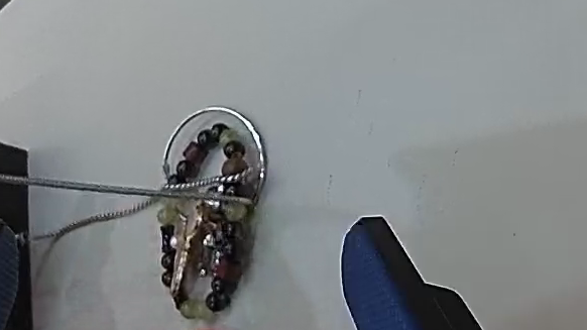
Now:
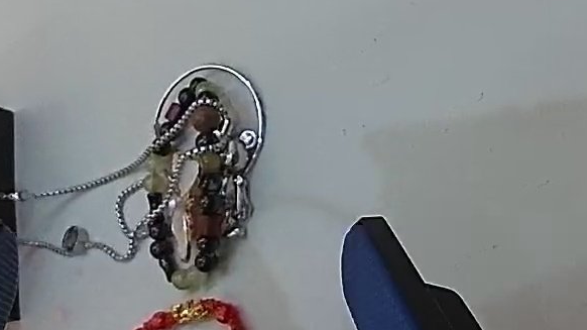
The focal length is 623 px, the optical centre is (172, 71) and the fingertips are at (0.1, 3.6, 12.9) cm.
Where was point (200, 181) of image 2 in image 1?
[204, 222]
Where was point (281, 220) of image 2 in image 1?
[282, 256]
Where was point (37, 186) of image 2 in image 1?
[50, 225]
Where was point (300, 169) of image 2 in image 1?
[301, 206]
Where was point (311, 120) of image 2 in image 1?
[311, 157]
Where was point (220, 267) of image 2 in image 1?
[223, 302]
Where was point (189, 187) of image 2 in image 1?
[193, 228]
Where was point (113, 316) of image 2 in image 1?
out of view
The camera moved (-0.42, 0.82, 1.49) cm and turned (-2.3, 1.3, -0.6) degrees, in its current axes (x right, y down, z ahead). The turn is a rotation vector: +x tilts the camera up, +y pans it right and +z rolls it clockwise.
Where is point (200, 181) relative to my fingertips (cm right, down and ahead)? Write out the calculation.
Match in image 1: (204, 222)
Lens distortion: small
With the camera's turn undone = (204, 222) rotated by (2.3, -1.3, 0.6) degrees = (188, 196)
Disparity in y = 196 − 181 = 15 px
Pixels from centre = 196 − 71 = 125 px
Depth = (focal length × move down − pixels from centre × move ahead) ÷ disparity = (623 × 0.82 − 125 × 1.49) ÷ 15 = (510.86 − 186.25) ÷ 15 = 324.61 ÷ 15 = 21.6 cm
Right of the camera = (x − centre x) × depth ÷ focal length = (200 − 172) × 21.6 ÷ 623 = 1.0 cm
Down from the camera = (y − centre y) × depth ÷ focal length = (181 − 71) × 21.6 ÷ 623 = 3.8 cm
Offset = (right, down, depth) − fingertips = (1.0, 3.8, 21.6) − (0.1, 3.6, 12.9) = (0.9, 0.2, 8.7) cm
Would closing now pinch that exact spot? no
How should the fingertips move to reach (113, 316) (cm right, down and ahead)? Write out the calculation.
Match in image 1: out of view, so can't triangulate
Depth by eye ≈ 23.6 cm
Right of the camera ≈ -2.4 cm
Down from the camera ≈ 9.9 cm
Offset = (right, down, depth) − fingertips = (-2.4, 9.9, 23.6) − (0.1, 3.6, 12.9) = (-2.5, 6.3, 10.7) cm
Would closing now pinch that exact spot? no
